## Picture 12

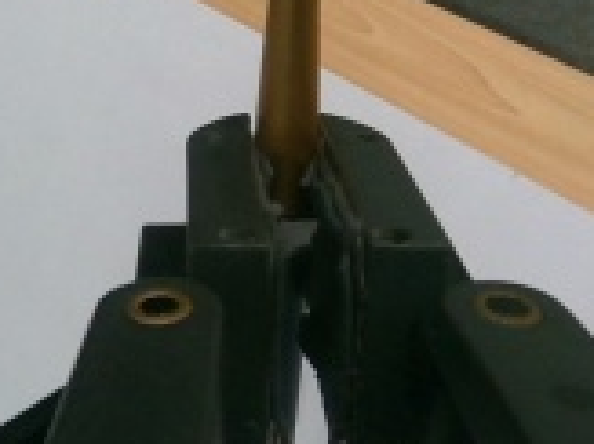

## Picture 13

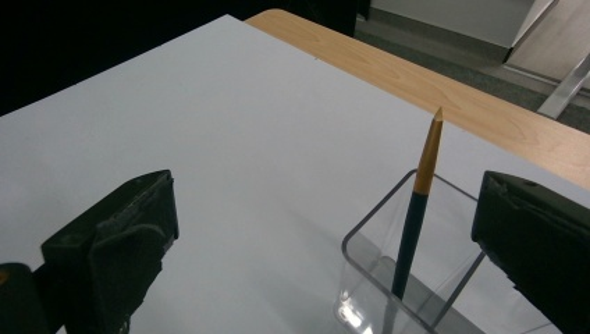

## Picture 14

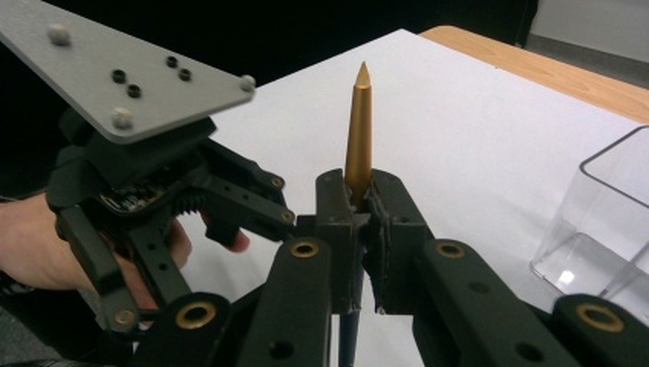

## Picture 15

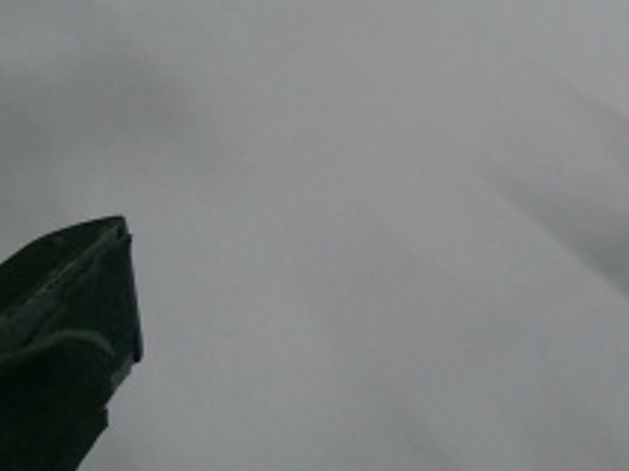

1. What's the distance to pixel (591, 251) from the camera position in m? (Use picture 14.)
0.193 metres.
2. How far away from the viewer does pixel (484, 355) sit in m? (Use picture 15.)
0.210 metres.
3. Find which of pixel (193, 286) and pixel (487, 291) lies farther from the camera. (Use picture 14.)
Pixel (193, 286).
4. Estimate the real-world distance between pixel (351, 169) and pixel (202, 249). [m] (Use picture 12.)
0.024 metres.
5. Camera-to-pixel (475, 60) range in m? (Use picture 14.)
0.467 metres.
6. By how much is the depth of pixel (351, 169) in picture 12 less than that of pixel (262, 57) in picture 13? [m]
0.307 metres.
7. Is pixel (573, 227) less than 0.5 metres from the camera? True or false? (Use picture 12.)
True.
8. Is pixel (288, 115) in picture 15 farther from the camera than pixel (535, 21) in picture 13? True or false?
False.
